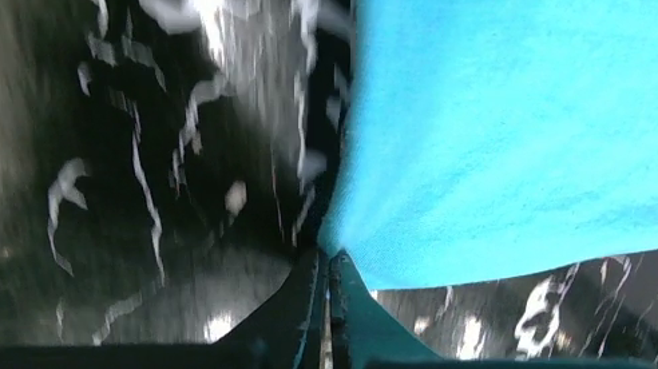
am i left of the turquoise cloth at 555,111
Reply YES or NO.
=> YES.
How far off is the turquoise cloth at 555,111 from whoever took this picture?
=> Roughly 152 millimeters.
